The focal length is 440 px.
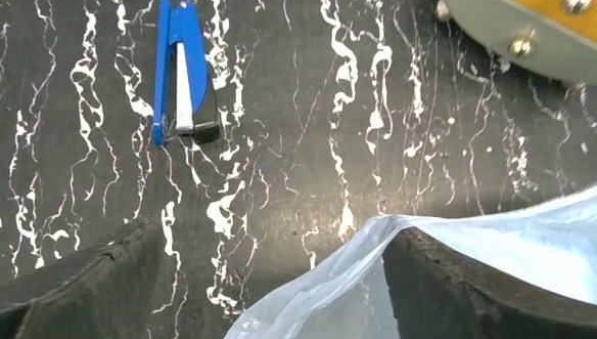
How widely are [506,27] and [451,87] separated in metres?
0.079

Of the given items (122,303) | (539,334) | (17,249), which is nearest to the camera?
(539,334)

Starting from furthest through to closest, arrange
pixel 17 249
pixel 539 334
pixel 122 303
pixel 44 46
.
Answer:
pixel 44 46 → pixel 17 249 → pixel 122 303 → pixel 539 334

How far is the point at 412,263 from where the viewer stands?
117 millimetres

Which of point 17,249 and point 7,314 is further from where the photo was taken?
point 17,249

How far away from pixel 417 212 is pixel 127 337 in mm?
379

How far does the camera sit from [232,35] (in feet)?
1.565

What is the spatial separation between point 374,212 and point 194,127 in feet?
0.651

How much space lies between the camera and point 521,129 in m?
0.477

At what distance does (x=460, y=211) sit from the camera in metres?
0.456

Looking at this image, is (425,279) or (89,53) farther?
(89,53)

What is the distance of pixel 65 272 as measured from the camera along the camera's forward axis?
9.1 cm

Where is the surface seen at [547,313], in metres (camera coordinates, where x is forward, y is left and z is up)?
(0.069, -0.038, -0.022)

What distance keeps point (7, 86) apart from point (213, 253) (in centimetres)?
28.2

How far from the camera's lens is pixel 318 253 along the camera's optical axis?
1.442ft

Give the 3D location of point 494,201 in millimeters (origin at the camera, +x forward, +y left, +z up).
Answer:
(460, -200, -33)

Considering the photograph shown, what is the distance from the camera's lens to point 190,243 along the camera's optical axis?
0.433 metres

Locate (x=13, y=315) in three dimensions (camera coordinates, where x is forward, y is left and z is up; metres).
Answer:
(0.066, 0.044, -0.023)

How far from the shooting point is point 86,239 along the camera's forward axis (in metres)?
0.427

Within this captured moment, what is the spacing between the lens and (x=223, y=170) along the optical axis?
44.9 cm

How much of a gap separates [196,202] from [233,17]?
0.672 ft

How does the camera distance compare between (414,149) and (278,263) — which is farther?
(414,149)

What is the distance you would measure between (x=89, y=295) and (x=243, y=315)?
0.346 meters
